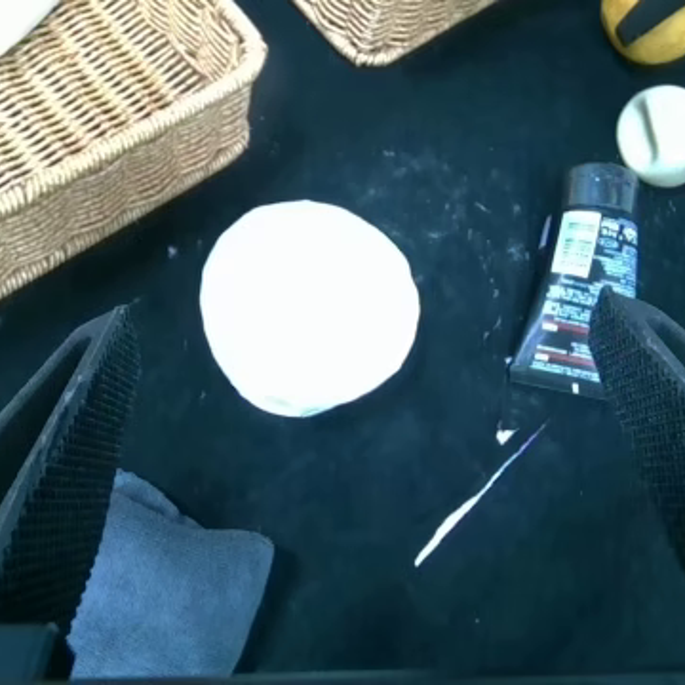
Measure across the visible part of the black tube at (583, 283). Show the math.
Actual size ≈ 12.9 cm
Endpoints: (558, 389), (613, 164)
Size in pixels = √((613 − 558)² + (389 − 164)²) = 232 px
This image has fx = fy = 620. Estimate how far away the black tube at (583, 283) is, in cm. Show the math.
Depth = focal length × actual size ÷ size in pixels = 620 × 12.9 ÷ 232 = 34.5 cm
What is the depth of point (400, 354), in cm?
29.2
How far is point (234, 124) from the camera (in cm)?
31.9
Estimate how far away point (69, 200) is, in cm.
27.2
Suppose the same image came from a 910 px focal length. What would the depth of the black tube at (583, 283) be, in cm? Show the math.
Depth = focal length × actual size ÷ size in pixels = 910 × 12.9 ÷ 232 = 50.6 cm
